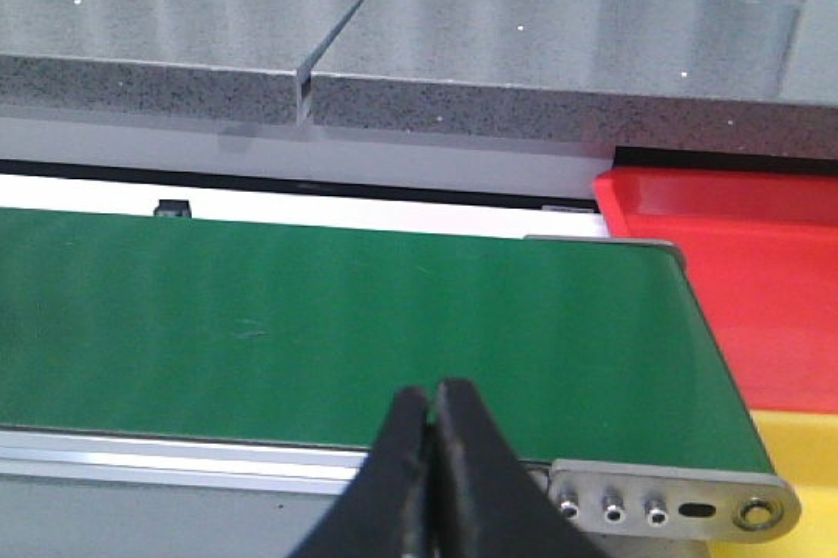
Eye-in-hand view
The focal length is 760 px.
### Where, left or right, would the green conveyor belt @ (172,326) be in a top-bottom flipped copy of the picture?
left

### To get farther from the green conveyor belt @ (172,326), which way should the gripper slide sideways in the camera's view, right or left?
right

